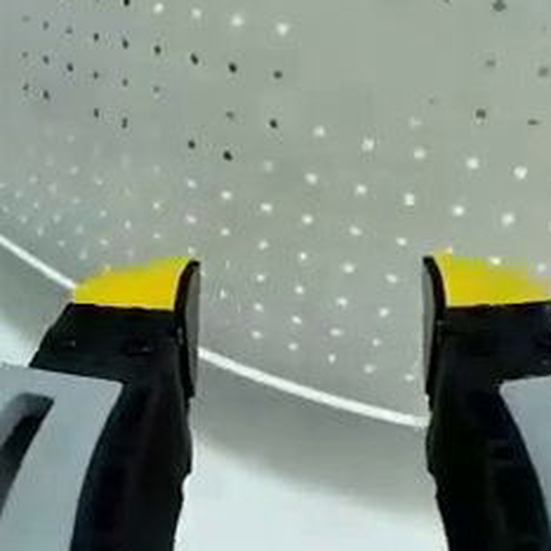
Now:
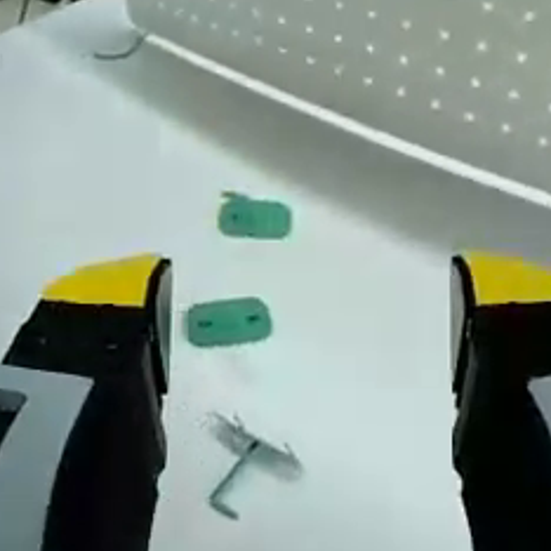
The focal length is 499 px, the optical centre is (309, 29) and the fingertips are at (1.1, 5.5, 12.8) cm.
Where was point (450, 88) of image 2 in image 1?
[237, 281]
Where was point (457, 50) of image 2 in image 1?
[241, 246]
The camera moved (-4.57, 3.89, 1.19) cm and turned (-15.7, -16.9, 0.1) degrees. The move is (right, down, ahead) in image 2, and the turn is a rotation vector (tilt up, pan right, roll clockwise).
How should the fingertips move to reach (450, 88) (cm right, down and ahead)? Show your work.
Same point in image 1: (237, 281)
Lens distortion: too large to triangulate
Depth by eye ≈ 30.9 cm
Right of the camera ≈ 9.1 cm
Down from the camera ≈ 3.8 cm
Offset = (right, down, depth) - fingertips = (9.1, 3.8, 30.9) - (1.1, 5.5, 12.8) = (8.0, -1.7, 18.1) cm
Would closing now pinch that exact spot? no
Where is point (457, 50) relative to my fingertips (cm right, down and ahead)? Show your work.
Same point in image 1: (241, 246)
Lens distortion: too large to triangulate
Depth by eye ≈ 29.6 cm
Right of the camera ≈ 9.1 cm
Down from the camera ≈ 1.3 cm
Offset = (right, down, depth) - fingertips = (9.1, 1.3, 29.6) - (1.1, 5.5, 12.8) = (8.0, -4.2, 16.8) cm
Would closing now pinch that exact spot? no
